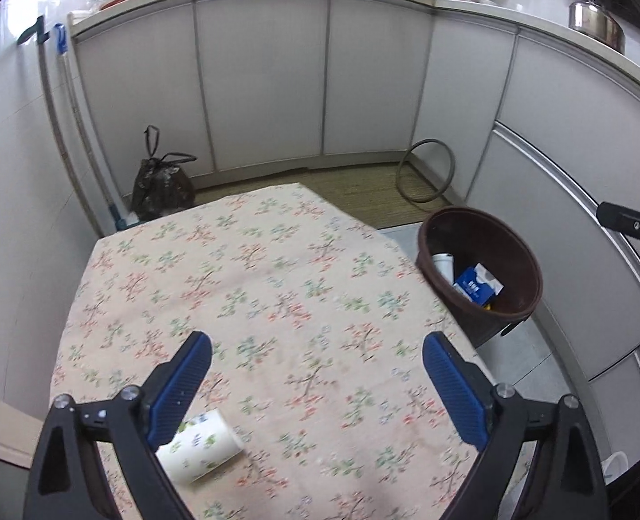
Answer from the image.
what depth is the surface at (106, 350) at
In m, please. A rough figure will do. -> 0.29m
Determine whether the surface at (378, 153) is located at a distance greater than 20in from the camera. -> yes
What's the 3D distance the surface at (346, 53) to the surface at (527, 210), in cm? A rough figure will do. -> 73cm
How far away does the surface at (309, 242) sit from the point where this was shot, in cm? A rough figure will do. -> 44cm
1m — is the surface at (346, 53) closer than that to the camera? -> yes
